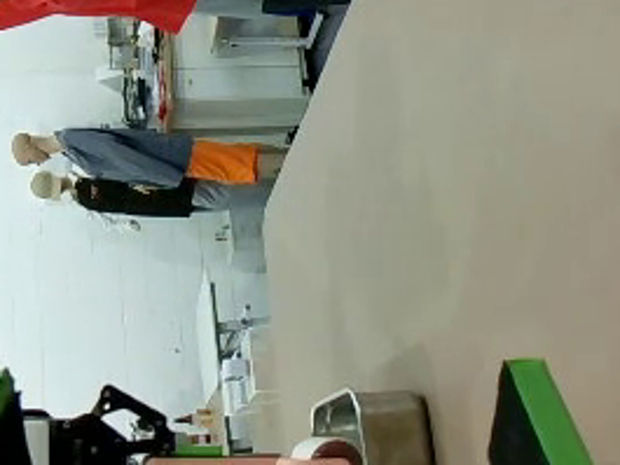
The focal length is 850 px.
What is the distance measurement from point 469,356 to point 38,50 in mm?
5432

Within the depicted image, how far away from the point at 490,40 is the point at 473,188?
0.310ft

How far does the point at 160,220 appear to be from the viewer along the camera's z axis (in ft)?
18.95

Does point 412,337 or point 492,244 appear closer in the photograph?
point 492,244

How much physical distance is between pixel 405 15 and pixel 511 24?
0.570 feet

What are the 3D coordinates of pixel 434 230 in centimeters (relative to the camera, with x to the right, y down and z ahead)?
(8.9, -0.1, 60.4)

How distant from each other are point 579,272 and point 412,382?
0.921 ft

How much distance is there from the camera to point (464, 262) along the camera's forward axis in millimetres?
552

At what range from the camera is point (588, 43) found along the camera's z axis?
14.98 inches

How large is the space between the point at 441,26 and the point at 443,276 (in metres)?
0.17

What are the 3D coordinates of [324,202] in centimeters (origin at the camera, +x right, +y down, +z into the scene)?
(1.5, -3.3, 92.9)

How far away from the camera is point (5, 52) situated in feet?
17.78

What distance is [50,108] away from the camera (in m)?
5.72

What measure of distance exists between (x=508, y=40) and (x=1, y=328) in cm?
539.2

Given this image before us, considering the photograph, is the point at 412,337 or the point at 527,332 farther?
the point at 412,337

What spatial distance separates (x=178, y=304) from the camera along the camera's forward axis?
18.677 ft

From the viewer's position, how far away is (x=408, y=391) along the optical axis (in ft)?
2.14

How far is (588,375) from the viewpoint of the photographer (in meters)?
0.40

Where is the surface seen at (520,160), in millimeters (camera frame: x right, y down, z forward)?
(117, -39, 460)

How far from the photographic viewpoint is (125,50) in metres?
5.02
